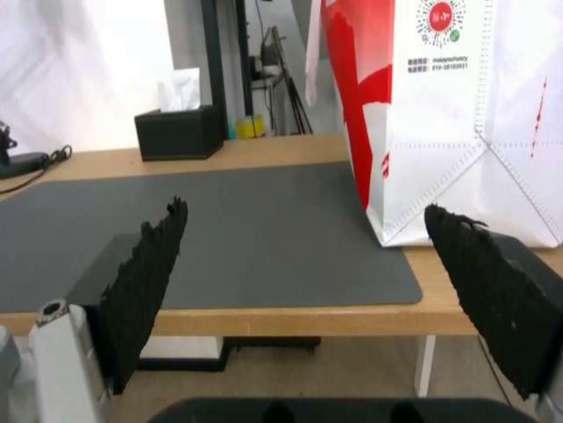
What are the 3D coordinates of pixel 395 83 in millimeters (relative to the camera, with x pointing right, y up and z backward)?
(126, 108, -316)

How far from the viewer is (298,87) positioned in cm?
294.3

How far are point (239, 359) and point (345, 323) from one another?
1.116 m

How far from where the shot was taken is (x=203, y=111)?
0.753 meters

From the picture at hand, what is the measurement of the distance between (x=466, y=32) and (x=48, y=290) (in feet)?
1.761

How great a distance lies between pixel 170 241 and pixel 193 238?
0.337 meters

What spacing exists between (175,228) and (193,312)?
22.4cm

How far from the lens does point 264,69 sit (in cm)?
245.7

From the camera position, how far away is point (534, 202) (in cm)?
31.3

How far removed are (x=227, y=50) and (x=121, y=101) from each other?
0.433 metres

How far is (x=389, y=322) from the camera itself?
29.6 centimetres

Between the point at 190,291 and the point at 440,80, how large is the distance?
330 mm

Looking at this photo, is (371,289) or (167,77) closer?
(371,289)

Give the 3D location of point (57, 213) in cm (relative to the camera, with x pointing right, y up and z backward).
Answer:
(-43.1, 0.0, -55.0)

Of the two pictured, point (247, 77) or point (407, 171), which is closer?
point (407, 171)

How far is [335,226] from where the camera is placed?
42.7cm

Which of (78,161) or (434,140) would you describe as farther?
(78,161)

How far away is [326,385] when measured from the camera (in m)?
1.172

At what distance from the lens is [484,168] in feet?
1.032

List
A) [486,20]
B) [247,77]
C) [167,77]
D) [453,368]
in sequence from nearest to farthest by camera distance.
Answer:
[486,20] < [167,77] < [453,368] < [247,77]

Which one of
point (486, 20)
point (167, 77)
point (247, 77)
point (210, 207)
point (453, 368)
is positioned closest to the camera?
point (486, 20)

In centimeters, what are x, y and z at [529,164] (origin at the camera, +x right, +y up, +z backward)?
(26.6, 4.0, -30.5)

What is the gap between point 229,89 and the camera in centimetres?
115.5
